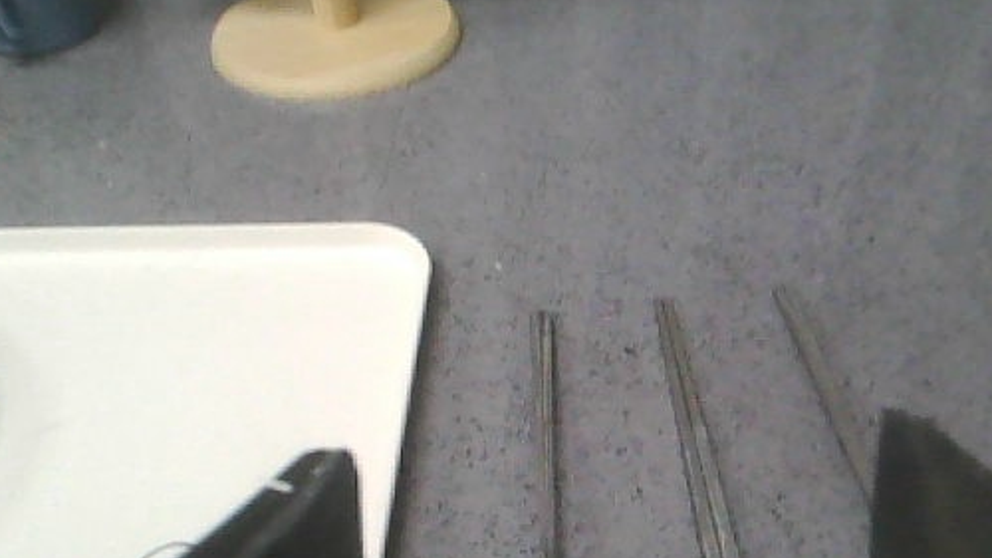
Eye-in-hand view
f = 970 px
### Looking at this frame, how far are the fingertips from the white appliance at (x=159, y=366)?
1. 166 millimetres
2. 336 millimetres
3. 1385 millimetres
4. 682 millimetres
2. 336 millimetres

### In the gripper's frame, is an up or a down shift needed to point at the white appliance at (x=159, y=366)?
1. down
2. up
1. down

